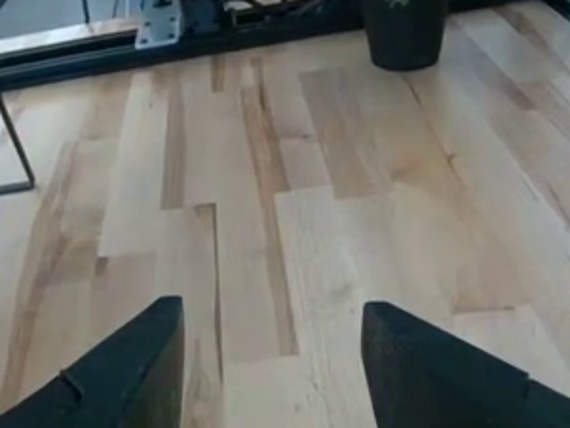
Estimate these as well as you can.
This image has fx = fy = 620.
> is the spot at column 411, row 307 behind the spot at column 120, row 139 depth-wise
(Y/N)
N
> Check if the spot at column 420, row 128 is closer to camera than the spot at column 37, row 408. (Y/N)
N
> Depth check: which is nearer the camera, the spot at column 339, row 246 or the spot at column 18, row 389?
spot at column 18, row 389
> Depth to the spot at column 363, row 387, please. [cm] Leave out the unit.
32.4
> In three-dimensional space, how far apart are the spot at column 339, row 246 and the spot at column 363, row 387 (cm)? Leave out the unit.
11.2
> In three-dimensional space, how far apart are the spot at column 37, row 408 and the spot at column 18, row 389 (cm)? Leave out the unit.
31.6
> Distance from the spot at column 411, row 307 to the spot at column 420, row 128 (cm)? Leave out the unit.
19.9
